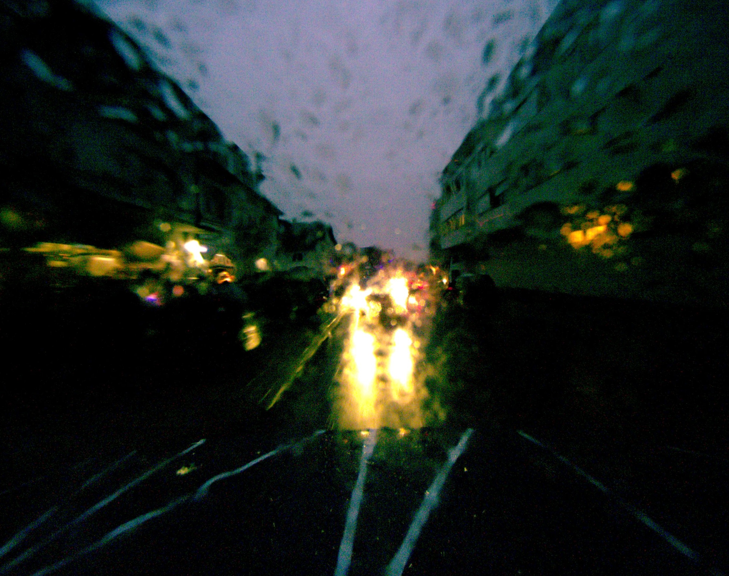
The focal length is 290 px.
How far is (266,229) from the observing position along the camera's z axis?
2341 centimetres

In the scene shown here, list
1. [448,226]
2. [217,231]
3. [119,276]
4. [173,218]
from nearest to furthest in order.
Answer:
1. [119,276]
2. [173,218]
3. [217,231]
4. [448,226]

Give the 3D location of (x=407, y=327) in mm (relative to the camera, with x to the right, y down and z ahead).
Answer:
(1445, 1316, 9496)

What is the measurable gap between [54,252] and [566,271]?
17.6 meters

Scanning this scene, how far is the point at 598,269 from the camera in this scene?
9498mm

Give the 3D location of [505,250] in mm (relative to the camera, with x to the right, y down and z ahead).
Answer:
(8203, -2176, 16474)

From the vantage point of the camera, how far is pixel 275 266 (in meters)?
24.7

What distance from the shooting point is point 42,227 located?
7217 millimetres

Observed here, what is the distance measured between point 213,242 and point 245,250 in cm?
312

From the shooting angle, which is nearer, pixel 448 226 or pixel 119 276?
pixel 119 276

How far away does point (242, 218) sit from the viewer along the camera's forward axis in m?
18.1

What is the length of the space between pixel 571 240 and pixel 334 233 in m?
36.8

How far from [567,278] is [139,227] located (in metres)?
15.9

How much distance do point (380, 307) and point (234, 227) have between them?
1095cm

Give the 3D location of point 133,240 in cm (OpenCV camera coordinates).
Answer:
(-774, -157, 986)

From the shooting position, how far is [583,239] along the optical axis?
10.3 m

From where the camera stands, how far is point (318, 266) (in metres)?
39.9

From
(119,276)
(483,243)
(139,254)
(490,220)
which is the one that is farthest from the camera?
(483,243)

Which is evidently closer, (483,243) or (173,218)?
(173,218)

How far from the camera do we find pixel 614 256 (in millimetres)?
8826

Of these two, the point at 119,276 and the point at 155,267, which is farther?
the point at 155,267

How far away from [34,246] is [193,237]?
20.8 feet

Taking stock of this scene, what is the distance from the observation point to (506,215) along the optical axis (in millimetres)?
14400
